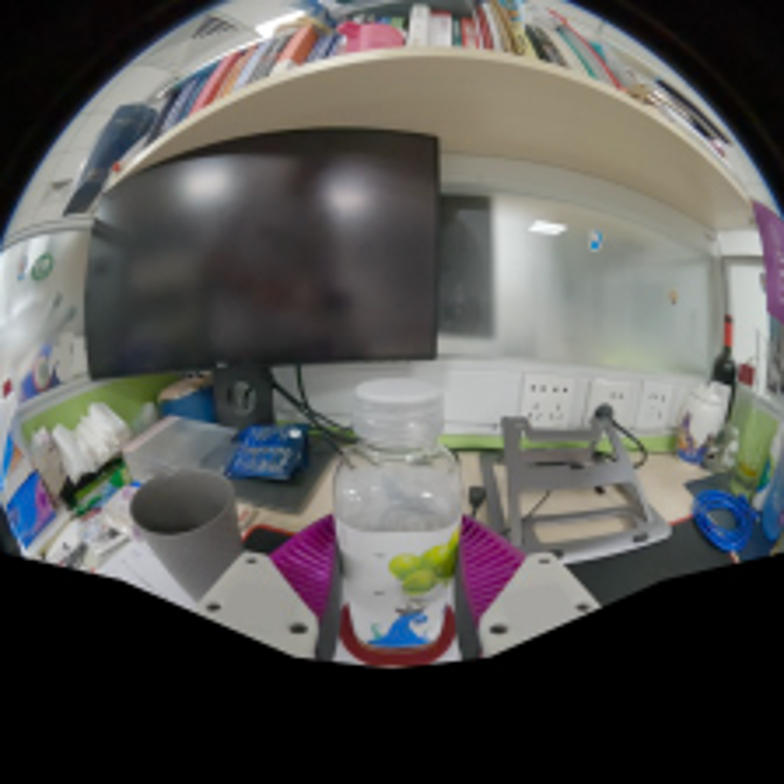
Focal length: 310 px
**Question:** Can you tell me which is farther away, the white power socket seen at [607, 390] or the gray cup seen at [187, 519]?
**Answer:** the white power socket

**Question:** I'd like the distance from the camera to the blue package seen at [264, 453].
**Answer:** 37.2 cm

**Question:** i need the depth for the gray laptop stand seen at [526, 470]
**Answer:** 31.9 cm

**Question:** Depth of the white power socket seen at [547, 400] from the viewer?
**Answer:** 42.0 cm

